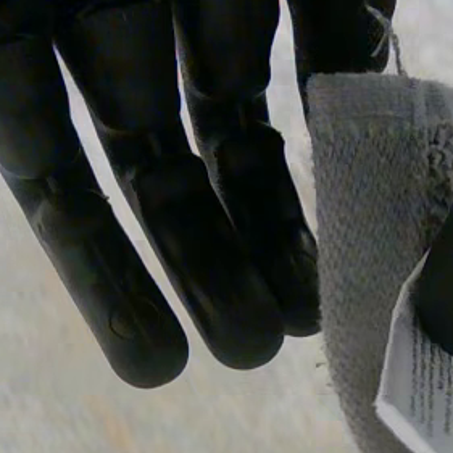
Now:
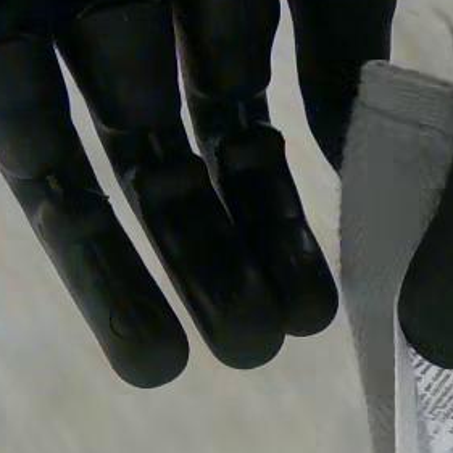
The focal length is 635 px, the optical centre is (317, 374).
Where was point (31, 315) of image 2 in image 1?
out of view
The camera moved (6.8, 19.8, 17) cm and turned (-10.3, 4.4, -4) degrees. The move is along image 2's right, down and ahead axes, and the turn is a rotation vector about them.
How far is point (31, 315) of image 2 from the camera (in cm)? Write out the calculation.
In image 1: out of view, so can't triangulate
Depth by eye ≈ 52.8 cm
